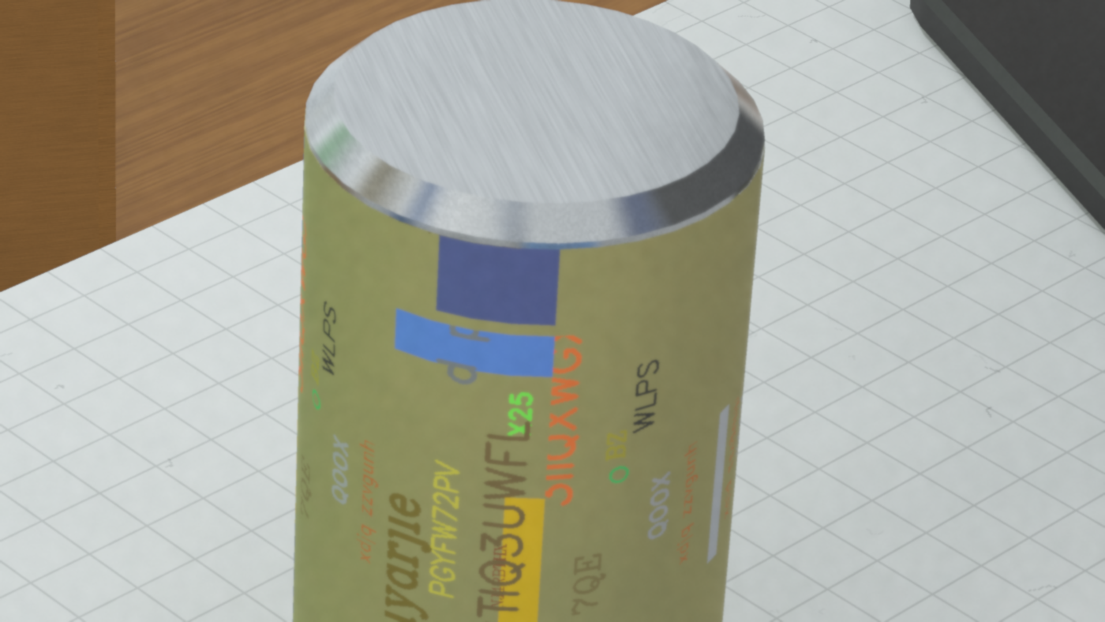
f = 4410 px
Tell me how much more distant the point at <309, 78> is than the point at <355, 527>. Tell me briefly.
Looks like 58.9 inches.
Given 37 inches, is the point at <518, 140> nearer the camera than that? Answer yes or no.
yes
Using depth, how far is the point at <683, 341> from the point at <355, 527>? Tell me briefly.
About 2.3 inches apart.
Range to the point at <303, 242>? Tell me briefly.
Approximately 25.1 inches.
What is the distance between the point at <518, 140> and the point at <303, 242>, measured point to point? Tell me briefly.
Straight line: 1.5 inches.
What is the depth value of the point at <428, 114>? Answer in a sentence.
It's about 24.6 inches away.
